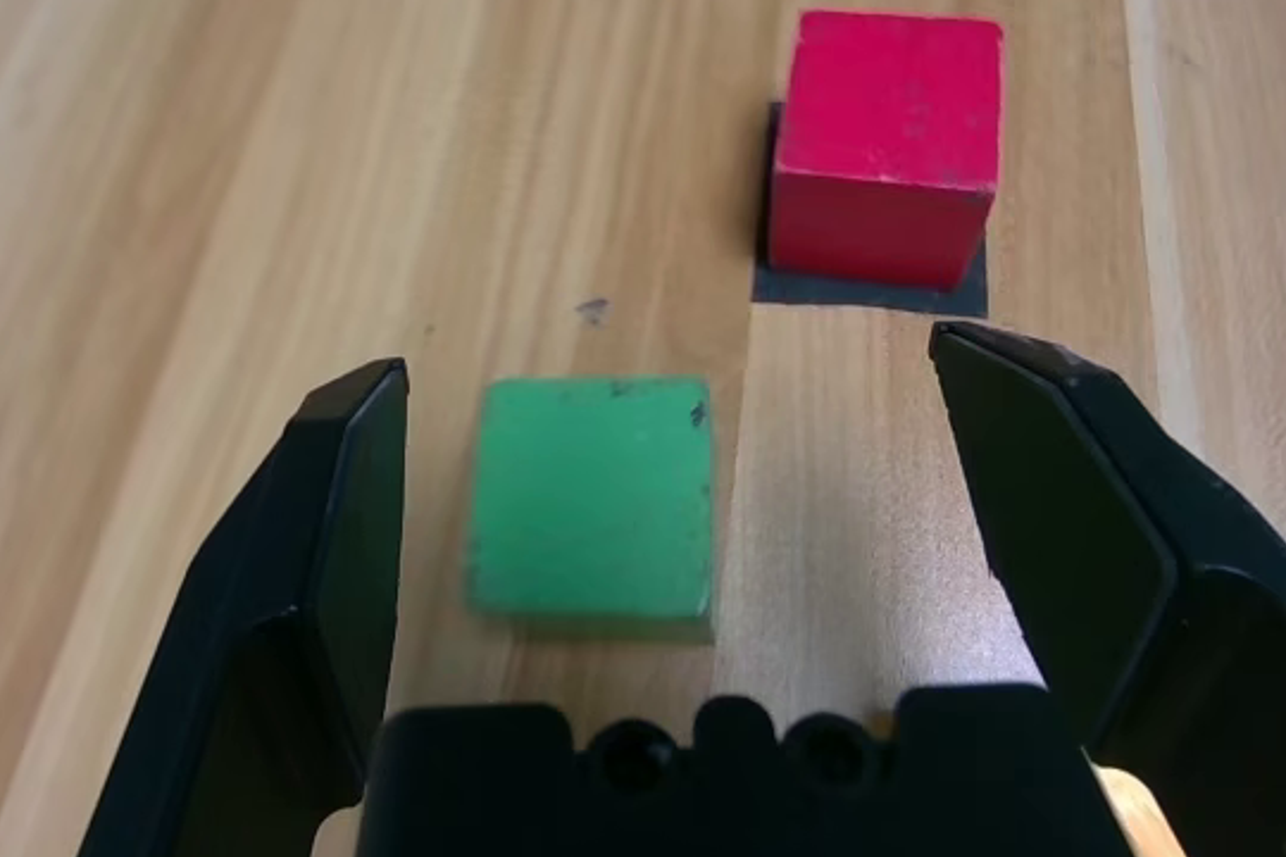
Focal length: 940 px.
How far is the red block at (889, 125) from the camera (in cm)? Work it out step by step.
True size ≈ 5.2 cm
Edges: (874, 280), (900, 17)
Apparent size = √((900 - 874)² + (280 - 17)²) = 264 px
Distance = focal length · true size / apparent size = 940 · 5.2 / 264 = 18.5 cm
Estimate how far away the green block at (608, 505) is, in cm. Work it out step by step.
True size ≈ 3.8 cm
Edges: (475, 505), (710, 505)
Apparent size = 710 - 475 = 235 px
Distance = focal length · true size / apparent size = 940 · 3.8 / 235 = 15.2 cm
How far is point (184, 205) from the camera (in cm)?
23.8
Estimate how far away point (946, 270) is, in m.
0.188
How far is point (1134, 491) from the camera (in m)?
0.080
